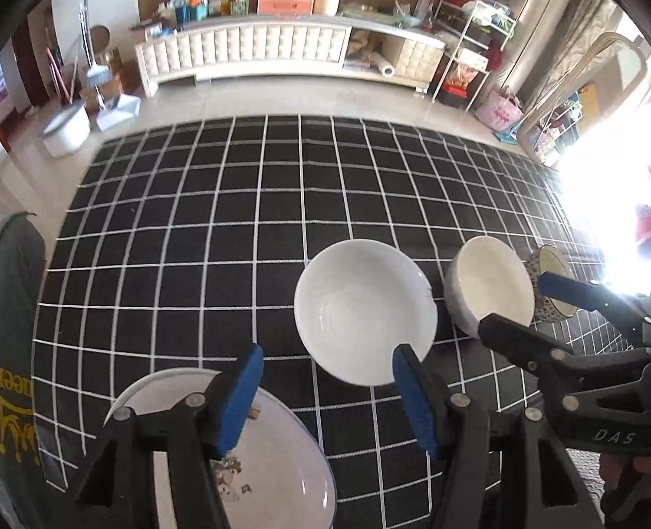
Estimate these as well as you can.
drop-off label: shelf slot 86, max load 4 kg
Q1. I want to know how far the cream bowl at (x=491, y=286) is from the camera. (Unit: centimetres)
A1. 25.8

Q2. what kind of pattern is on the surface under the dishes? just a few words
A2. black with white grid lines

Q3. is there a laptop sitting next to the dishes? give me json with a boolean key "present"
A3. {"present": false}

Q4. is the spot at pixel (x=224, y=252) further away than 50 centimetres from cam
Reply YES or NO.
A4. NO

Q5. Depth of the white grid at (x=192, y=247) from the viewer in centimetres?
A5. 25.1

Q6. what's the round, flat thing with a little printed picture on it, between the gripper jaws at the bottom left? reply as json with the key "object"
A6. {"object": "plate"}

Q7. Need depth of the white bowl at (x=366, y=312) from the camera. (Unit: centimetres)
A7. 23.4

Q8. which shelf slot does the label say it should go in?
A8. it should go in shelf slot 86.

